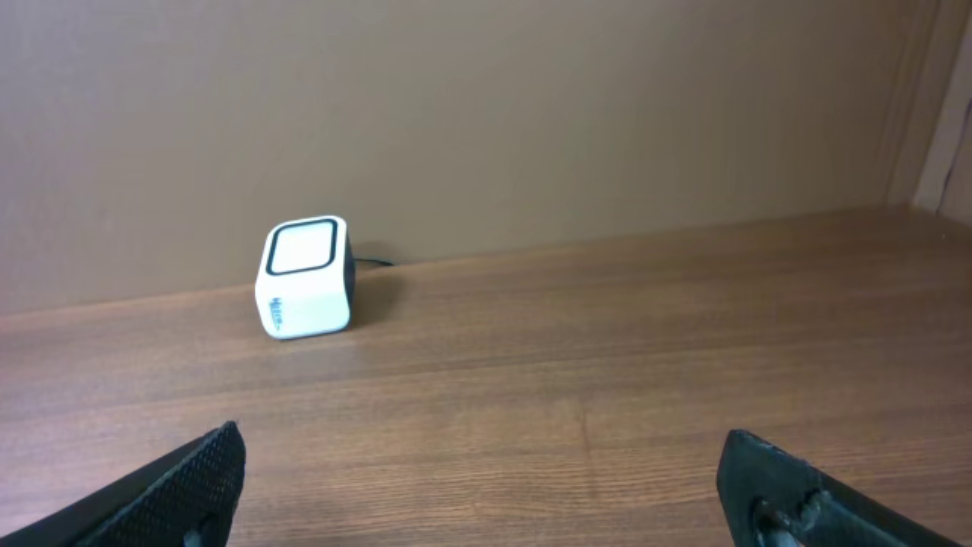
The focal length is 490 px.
Q1. How far do the arm's fingertips sit from the white barcode scanner?
A1. From the fingertips, the distance to the white barcode scanner comes to 42.9 centimeters.

